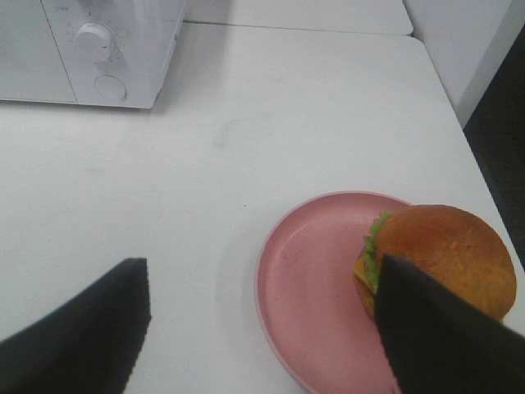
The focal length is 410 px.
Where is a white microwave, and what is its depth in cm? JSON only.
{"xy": [90, 52], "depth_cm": 43.6}
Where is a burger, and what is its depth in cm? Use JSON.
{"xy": [445, 240], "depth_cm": 27.4}
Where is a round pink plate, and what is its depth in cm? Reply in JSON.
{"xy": [321, 334], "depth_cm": 34.3}
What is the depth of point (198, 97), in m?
0.558
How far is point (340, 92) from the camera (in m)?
0.581
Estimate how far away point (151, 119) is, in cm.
52.4
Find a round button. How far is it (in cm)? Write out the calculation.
Pixel: (110, 86)
Edges: (95, 87), (125, 87)
Size in the image = 125 - 95 = 30 px
Actual size ~ 3.5 cm
Depth = focal length * actual size / size in the image = 410 * 3.5 / 30 = 47.8 cm
